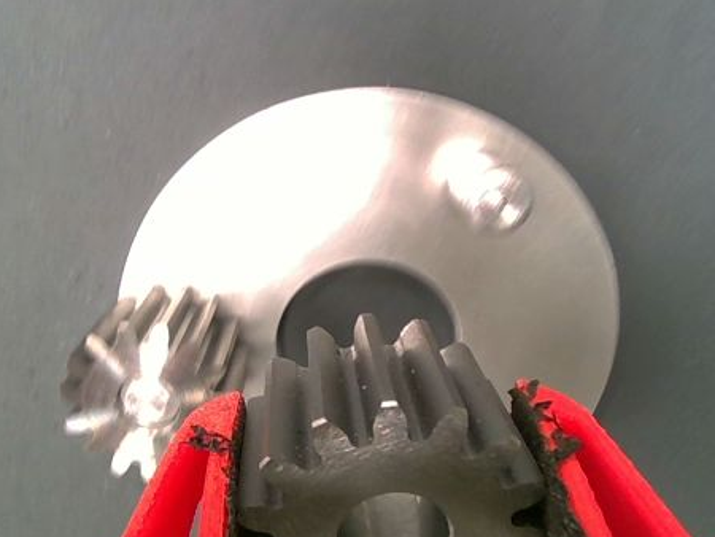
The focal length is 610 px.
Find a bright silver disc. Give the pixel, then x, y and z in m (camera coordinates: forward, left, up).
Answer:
[369, 226], at (0.160, -0.003, 0.011)

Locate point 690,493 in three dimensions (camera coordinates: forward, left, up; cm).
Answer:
(19.4, -10.2, -6.9)

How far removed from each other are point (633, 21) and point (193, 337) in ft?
0.442

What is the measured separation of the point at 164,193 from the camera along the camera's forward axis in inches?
6.17

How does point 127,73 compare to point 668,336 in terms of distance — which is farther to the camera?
point 668,336

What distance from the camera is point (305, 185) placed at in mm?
156

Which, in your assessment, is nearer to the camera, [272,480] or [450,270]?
[272,480]

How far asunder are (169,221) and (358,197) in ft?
0.164

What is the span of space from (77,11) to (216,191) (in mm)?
56

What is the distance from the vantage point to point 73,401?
0.143 metres

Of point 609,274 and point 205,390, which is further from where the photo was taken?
point 609,274

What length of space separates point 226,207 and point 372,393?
0.091m

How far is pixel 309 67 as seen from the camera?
0.500 ft

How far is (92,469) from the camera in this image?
18.5 cm

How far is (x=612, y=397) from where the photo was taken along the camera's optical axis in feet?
0.600

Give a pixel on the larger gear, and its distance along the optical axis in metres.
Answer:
(388, 480), 0.078 metres

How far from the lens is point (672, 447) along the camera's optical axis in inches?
7.45

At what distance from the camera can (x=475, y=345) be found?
0.562 ft

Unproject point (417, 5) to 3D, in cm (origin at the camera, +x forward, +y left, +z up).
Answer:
(15.0, -1.5, 6.6)
